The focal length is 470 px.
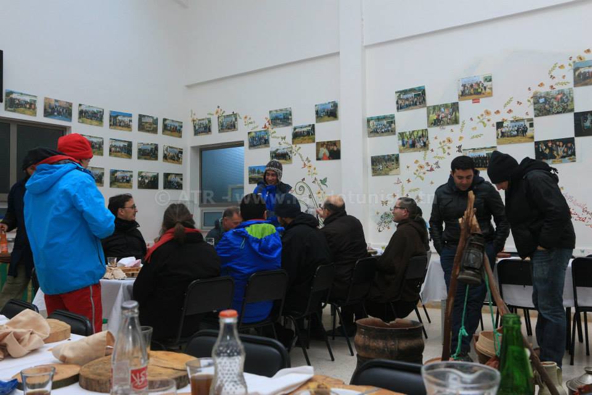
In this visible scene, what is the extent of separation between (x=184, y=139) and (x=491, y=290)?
772 centimetres

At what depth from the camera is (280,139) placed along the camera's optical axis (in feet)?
24.6

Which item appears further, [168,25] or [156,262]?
[168,25]

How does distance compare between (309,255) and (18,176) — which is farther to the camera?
(18,176)

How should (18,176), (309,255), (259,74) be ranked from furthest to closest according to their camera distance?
1. (259,74)
2. (18,176)
3. (309,255)

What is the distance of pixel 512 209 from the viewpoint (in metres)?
3.15

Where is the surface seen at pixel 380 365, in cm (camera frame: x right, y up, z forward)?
(23, -46, 128)

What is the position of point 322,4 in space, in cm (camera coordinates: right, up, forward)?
(39, 286, 703)

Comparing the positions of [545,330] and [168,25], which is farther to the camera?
[168,25]

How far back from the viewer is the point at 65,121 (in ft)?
21.9

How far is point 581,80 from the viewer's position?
5258mm

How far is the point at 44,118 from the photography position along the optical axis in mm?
6430

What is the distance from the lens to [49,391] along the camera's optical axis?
100 cm

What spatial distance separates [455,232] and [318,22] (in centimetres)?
461

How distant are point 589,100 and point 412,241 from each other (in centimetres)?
279

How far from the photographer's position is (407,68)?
639 cm

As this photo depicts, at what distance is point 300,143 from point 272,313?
414 centimetres

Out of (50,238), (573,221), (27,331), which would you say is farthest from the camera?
(573,221)

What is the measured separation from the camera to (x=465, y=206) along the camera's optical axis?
3525 mm

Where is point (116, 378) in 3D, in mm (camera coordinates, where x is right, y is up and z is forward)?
(-358, -360, 942)

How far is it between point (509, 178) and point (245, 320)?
2045 mm

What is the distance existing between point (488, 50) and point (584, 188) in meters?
1.98

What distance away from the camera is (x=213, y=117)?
828 centimetres
